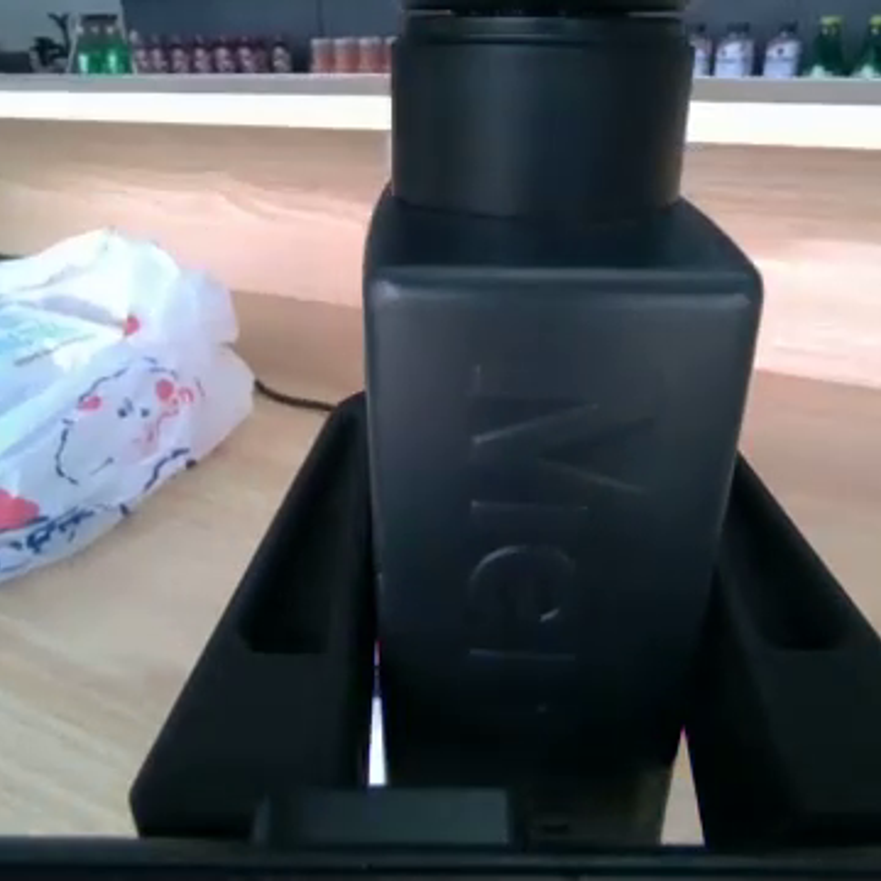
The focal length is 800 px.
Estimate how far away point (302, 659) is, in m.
0.077
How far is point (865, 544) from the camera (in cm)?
35.4
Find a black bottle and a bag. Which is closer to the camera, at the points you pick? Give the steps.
Black bottle: pixel (561, 292), depth ≈ 6.7 cm
Bag: pixel (126, 417), depth ≈ 35.5 cm
Comparison: 6.7 < 35.5
Closer: black bottle
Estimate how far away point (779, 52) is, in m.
1.674
